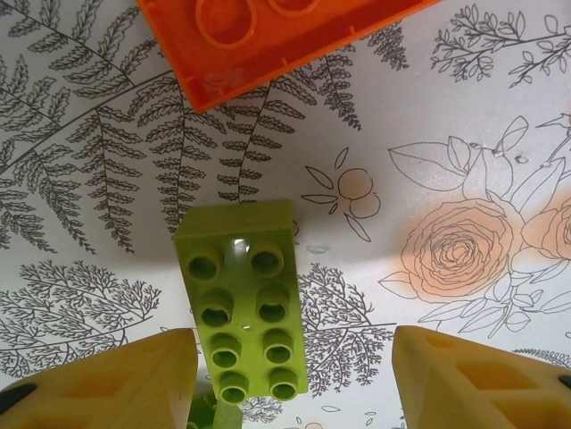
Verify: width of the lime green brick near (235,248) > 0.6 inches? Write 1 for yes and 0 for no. 1
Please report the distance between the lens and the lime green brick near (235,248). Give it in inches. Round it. 4 inches
